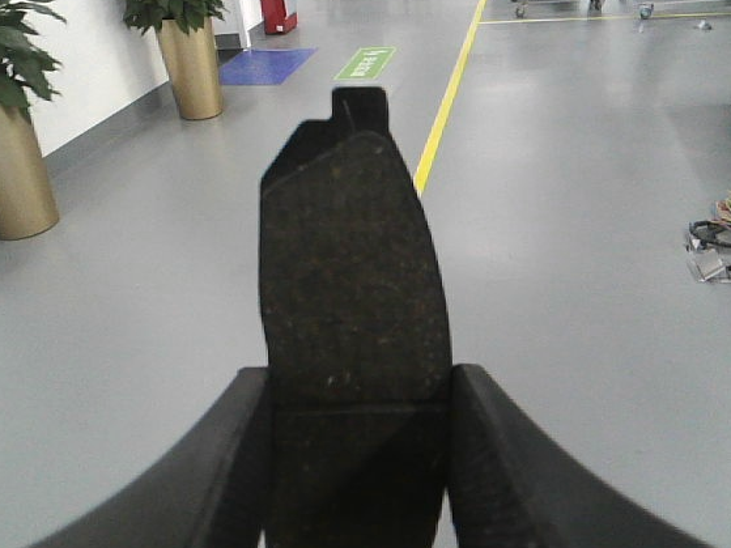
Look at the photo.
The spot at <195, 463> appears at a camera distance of 9 centimetres.
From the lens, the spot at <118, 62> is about 334 centimetres away.
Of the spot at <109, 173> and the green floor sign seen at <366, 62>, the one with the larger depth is the green floor sign seen at <366, 62>.
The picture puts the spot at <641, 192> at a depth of 243 centimetres.
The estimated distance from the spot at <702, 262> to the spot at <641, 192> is 50 centimetres.
